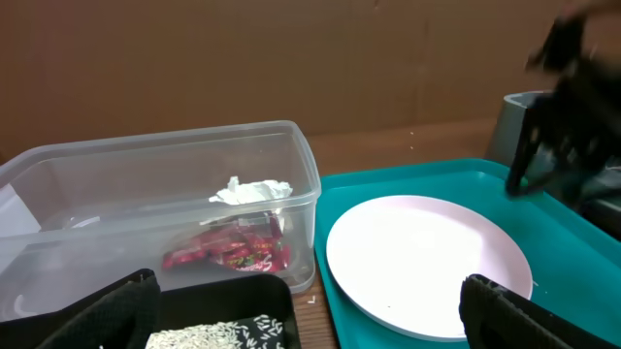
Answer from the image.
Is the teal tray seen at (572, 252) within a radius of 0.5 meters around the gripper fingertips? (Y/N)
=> Y
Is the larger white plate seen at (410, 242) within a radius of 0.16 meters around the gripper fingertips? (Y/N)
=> N
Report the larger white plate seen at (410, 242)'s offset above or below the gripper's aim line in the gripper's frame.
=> 0.142 meters down
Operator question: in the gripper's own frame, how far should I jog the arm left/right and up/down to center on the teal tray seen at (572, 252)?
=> 0.274 meters right, 0.144 meters down
